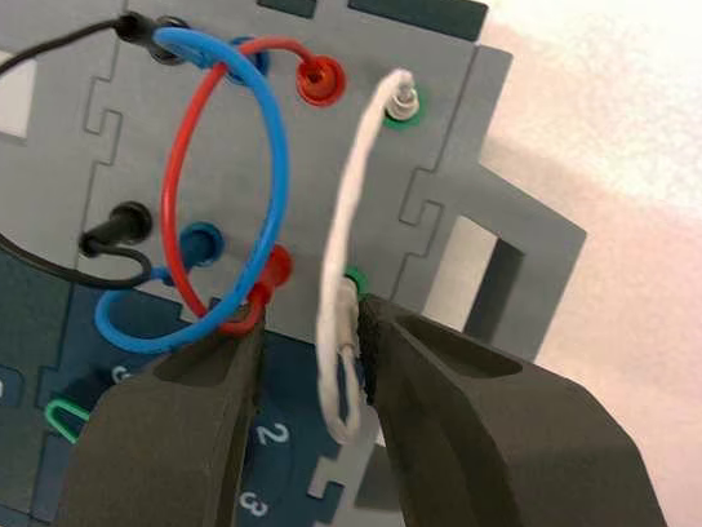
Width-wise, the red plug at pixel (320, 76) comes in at 14 millimetres.
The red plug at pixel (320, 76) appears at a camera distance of 153 millimetres.
